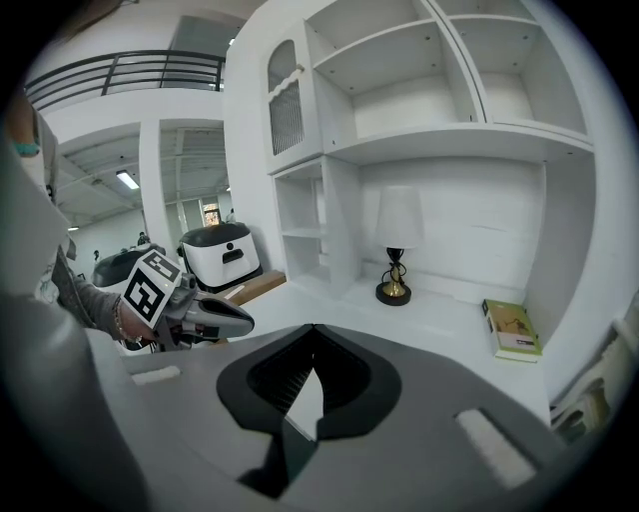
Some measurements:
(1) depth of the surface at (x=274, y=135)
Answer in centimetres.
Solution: Close to 49.0 centimetres.
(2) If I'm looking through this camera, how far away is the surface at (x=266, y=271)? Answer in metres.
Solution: Roughly 1.473 metres from the viewpoint.
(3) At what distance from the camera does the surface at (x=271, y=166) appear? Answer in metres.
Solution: I'd say 0.546 metres.
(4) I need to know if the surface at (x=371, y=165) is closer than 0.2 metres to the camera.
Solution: No
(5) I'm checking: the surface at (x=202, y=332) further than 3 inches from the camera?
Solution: Yes
